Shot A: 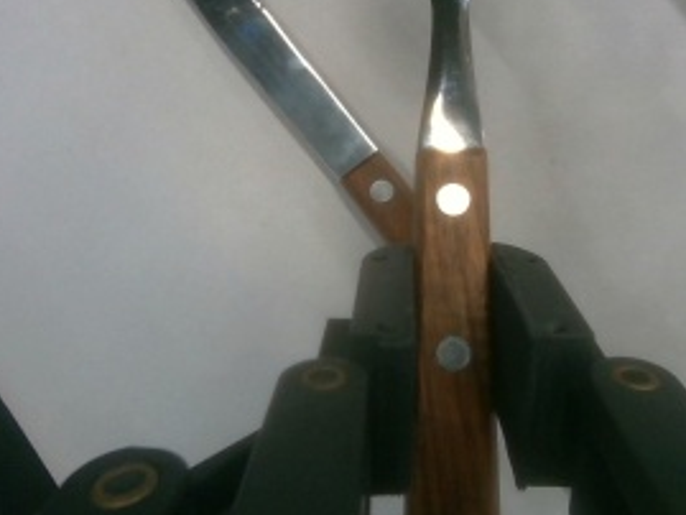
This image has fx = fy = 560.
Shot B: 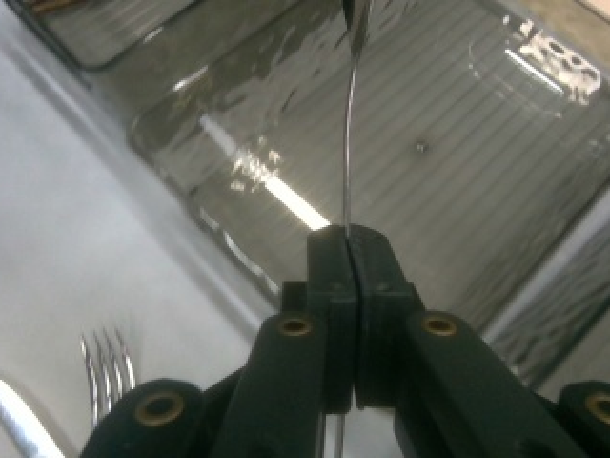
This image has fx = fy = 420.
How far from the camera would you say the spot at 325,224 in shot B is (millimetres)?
237 mm
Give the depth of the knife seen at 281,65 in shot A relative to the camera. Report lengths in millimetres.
155 mm
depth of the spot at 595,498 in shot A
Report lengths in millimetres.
64 mm
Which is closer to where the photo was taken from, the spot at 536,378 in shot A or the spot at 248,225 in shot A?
the spot at 536,378 in shot A
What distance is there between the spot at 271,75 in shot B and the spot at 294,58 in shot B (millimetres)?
17 mm
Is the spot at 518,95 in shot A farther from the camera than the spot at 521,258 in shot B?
no
